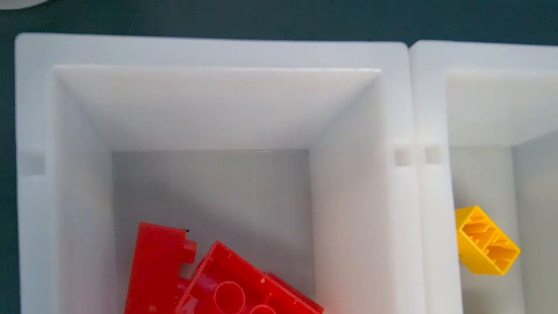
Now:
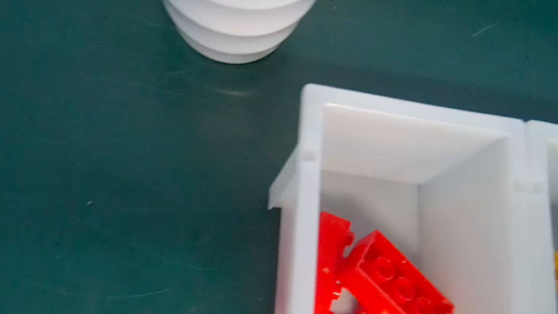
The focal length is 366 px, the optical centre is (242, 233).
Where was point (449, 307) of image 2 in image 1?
out of view
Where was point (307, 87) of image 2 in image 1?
[20, 41]
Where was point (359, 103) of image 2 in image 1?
[120, 55]
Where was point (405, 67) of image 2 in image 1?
out of view
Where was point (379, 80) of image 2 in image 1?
[242, 4]
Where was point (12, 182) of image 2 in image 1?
out of view
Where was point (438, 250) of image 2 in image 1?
[326, 244]
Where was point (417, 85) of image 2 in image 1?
[297, 3]
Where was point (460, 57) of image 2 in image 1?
out of view
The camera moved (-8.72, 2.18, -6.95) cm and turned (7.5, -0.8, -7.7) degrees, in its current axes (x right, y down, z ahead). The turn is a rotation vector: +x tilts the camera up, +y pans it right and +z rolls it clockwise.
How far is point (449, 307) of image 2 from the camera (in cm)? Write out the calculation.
In image 1: out of view, so can't triangulate
Depth by eye: about 21.2 cm
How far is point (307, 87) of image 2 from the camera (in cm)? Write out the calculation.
In image 1: (20, 41)
Lens distortion: small, but non-square pixels can throw off triangulation
Depth by eye: about 18.0 cm
